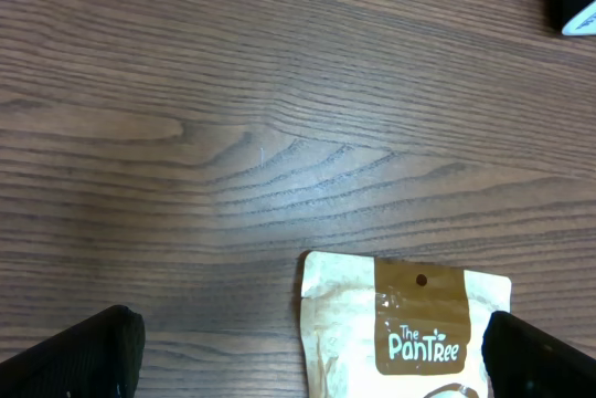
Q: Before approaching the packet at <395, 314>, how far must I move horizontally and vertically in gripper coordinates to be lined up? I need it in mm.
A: right 52 millimeters and down 83 millimeters
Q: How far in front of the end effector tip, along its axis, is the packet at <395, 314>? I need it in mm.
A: around 91 millimeters
